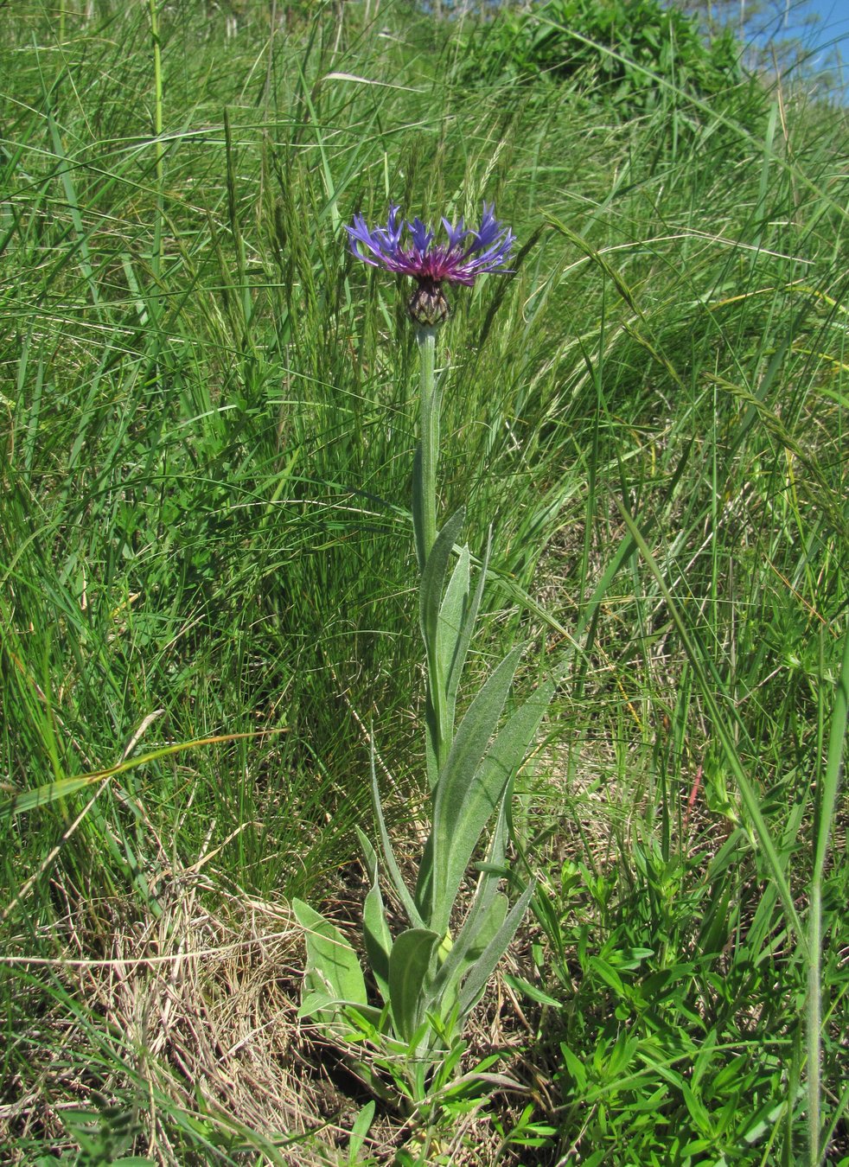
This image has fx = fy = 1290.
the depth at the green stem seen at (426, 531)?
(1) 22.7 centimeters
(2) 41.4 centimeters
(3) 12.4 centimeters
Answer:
(2)
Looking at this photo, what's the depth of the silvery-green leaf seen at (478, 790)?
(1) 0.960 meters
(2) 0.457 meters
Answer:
(2)
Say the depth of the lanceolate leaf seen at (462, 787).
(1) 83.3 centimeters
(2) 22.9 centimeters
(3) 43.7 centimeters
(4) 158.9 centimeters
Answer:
(3)
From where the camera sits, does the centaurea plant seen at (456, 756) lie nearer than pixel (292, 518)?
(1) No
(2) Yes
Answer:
(2)
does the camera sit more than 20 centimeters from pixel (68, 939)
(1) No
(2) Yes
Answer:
(2)
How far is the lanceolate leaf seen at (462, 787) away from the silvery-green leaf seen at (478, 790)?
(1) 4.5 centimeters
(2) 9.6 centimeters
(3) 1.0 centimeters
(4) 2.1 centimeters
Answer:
(4)
